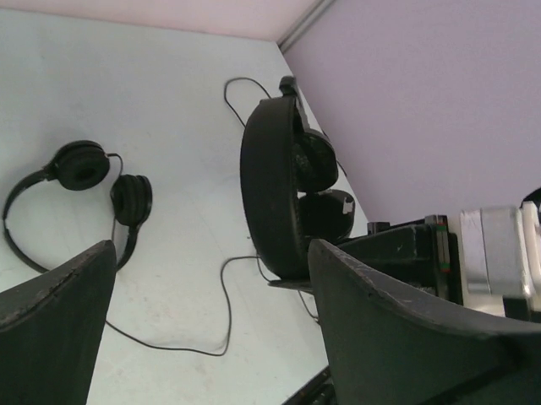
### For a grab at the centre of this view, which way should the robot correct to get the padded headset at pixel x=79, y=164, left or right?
Left.

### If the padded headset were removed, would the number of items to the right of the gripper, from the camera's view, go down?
No.

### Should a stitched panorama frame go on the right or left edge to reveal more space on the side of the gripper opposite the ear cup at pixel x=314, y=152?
Left.

